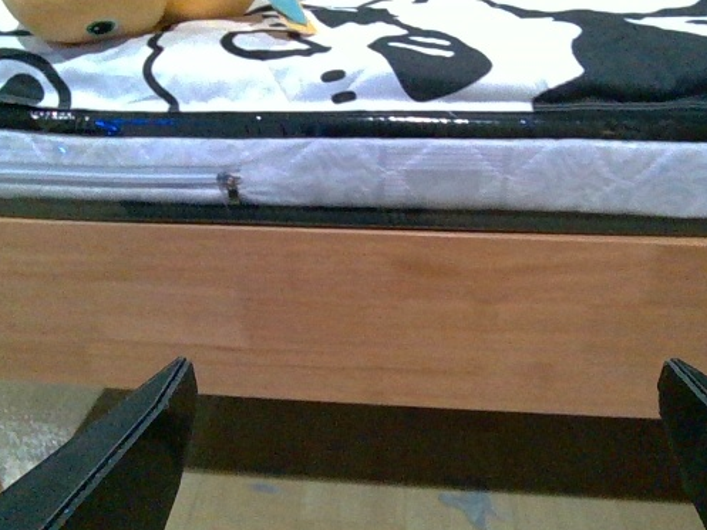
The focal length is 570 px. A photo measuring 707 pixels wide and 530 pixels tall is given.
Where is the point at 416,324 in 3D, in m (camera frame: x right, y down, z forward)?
(0.042, 0.040, 0.380)

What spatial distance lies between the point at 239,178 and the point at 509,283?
0.180 m

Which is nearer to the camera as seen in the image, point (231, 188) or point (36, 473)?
point (36, 473)

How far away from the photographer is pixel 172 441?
88 mm

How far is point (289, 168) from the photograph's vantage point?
1.104ft

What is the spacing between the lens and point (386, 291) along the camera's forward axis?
1.209 ft

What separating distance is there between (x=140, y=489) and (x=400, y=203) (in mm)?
279

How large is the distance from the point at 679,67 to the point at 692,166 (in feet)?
0.197

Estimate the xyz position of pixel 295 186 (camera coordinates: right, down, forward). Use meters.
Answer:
(-0.035, -0.047, 0.343)

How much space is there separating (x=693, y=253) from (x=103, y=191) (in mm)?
363

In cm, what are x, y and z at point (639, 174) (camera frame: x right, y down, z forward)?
(16.7, -5.3, 32.1)

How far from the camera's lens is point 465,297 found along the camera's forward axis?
36.5 cm

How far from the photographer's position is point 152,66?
0.334m

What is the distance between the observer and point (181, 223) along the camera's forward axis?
360mm

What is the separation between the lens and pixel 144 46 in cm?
34.4

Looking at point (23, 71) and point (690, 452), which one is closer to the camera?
point (690, 452)

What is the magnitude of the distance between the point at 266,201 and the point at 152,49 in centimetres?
11.4

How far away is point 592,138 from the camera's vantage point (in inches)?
12.36

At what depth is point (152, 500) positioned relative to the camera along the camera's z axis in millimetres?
84

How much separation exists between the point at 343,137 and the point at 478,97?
0.081 meters

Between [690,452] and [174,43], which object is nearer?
[690,452]
